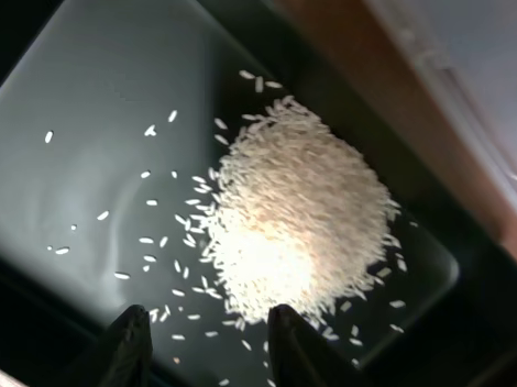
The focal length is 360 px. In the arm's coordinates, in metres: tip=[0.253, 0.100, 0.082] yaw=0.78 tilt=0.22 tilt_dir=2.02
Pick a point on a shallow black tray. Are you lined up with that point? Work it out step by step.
Shallow black tray: at (129, 59)
Where the gripper would land: (191, 219)
Error right in the picture: about -0.029 m
Error up in the picture: about 0.078 m
Picture right, in the arm's axes = (cos(yaw), sin(yaw)) = (cos(0.78), sin(0.78)) = (0.711, 0.703)
Picture up, in the arm's axes = (-sin(yaw), cos(yaw)) = (-0.703, 0.711)
Move = error right * picture right + error up * picture up = -0.029 * (0.711, 0.703) + 0.078 * (-0.703, 0.711) = (-0.075, 0.035) m
New position = tip + move = (0.253, 0.100) + (-0.075, 0.035) = (0.178, 0.135) m
Length of the move = sqrt((-0.075)^2 + 0.035^2) = 0.083 m
Lined up (within 0.02 m)? 0.083 >= 0.02, so no
